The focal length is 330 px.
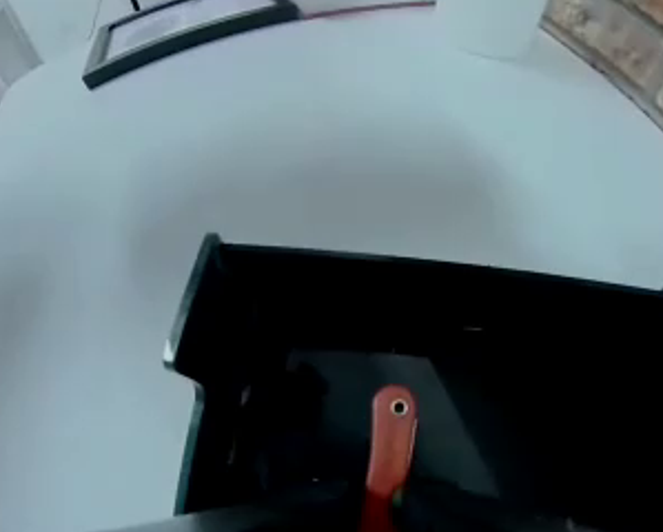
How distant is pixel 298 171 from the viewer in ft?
0.599

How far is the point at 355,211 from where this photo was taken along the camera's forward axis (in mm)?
166

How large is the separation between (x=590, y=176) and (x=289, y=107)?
0.199 metres

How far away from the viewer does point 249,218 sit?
0.168m

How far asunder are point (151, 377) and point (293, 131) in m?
0.154

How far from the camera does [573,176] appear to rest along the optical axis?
177 millimetres

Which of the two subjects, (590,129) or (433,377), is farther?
(590,129)

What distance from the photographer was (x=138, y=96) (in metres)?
0.244

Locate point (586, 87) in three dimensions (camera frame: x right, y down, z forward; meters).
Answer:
(0.217, -0.169, 0.235)

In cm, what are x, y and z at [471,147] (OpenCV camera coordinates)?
(8.2, -7.4, 18.9)

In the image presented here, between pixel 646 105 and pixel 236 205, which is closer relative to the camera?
pixel 236 205

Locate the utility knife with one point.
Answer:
[384,455]

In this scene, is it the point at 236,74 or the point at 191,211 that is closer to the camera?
the point at 191,211

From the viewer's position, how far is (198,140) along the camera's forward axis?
0.669 feet

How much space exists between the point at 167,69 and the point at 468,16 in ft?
0.818

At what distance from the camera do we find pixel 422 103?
213 mm

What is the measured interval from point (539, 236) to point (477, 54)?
19.3cm

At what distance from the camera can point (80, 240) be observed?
171 mm
